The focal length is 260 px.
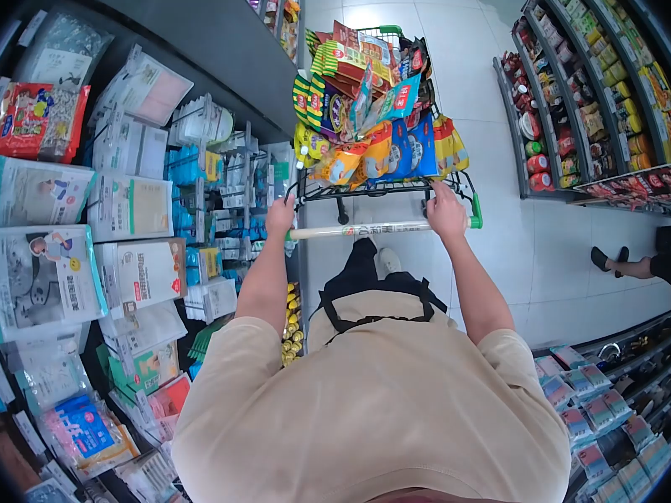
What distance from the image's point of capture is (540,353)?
52.06 inches

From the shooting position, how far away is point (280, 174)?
1.45 meters

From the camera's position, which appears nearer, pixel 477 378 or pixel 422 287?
pixel 477 378

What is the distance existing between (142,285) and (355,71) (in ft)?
2.92

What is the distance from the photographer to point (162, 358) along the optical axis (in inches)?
26.06

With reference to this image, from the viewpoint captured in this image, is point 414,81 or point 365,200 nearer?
point 414,81

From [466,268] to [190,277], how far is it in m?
0.88

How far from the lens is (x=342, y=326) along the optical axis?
51.4cm

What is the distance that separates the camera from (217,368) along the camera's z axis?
0.801 ft

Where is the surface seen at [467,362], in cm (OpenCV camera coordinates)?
(17.5, 14.7, 28.6)

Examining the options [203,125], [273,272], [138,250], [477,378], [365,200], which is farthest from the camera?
[365,200]

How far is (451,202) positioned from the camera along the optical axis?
0.55 meters

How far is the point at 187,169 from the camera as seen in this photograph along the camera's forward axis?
801 millimetres

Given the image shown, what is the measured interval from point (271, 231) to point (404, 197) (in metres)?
1.08

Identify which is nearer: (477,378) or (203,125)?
(477,378)

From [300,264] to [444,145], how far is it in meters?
1.08

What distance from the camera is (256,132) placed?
1.18m

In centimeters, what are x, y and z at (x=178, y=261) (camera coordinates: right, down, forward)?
(-49.4, 3.2, 70.6)

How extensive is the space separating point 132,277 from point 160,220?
0.21 meters

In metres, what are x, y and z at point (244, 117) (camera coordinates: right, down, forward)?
(-0.405, -0.592, 0.981)

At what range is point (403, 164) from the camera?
2.159 ft

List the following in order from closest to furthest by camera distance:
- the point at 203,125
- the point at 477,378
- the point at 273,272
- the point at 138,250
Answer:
the point at 477,378 → the point at 273,272 → the point at 138,250 → the point at 203,125

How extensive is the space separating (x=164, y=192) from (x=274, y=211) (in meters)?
0.40
